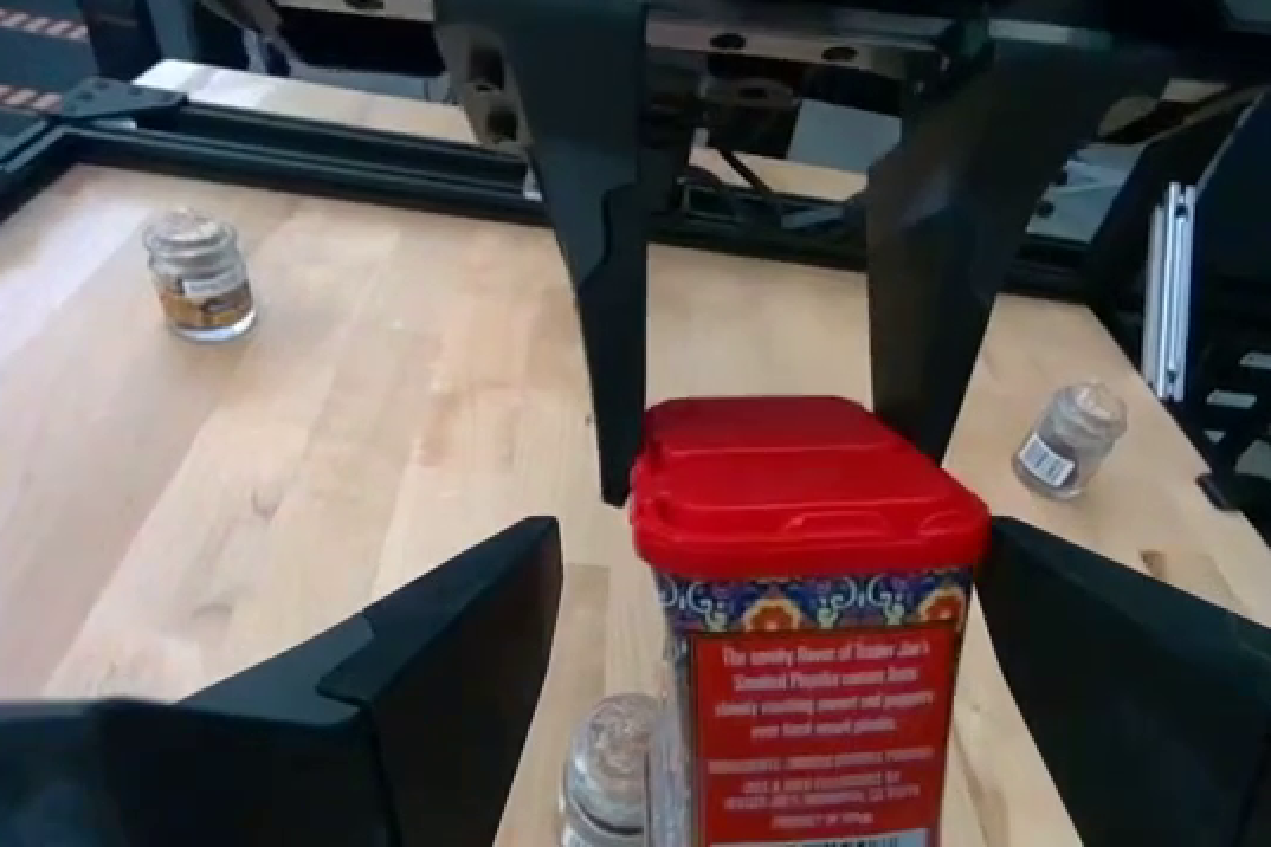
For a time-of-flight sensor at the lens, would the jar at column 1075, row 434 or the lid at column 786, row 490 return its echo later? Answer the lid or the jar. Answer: the jar
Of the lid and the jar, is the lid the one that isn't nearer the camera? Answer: no
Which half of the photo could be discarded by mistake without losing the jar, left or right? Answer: left
